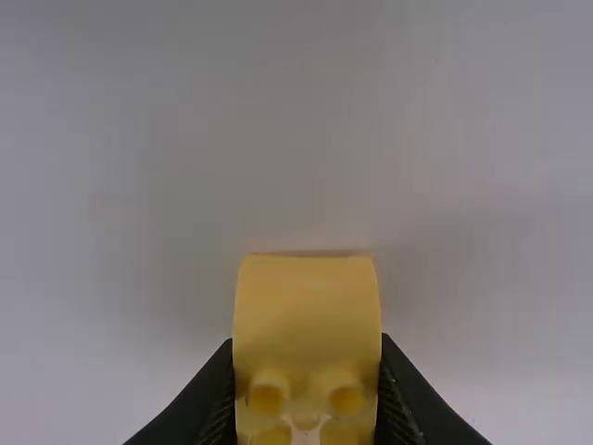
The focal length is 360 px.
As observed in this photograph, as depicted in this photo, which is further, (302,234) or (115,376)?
(115,376)

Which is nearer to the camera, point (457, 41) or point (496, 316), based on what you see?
point (457, 41)

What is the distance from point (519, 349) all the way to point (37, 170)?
15.0 centimetres

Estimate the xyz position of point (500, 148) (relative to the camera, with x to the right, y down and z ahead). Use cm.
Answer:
(4.6, -1.8, 8.5)

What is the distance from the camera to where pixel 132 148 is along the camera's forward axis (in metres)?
0.078

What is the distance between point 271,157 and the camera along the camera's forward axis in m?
0.081

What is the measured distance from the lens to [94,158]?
7.8 centimetres

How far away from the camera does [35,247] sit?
8.8 cm

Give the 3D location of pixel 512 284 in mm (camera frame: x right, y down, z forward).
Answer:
(62, 17, 107)

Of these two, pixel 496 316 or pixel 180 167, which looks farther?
pixel 496 316

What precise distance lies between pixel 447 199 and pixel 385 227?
0.054 feet

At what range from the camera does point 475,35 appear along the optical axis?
72 millimetres

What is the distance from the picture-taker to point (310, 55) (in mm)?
71

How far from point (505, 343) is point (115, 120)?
0.132m

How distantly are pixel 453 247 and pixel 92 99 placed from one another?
9.3 cm

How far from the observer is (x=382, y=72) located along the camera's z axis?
7.4 centimetres

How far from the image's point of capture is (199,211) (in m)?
0.087

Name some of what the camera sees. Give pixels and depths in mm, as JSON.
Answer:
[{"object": "yellow block", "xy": [307, 315], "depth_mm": 74}]
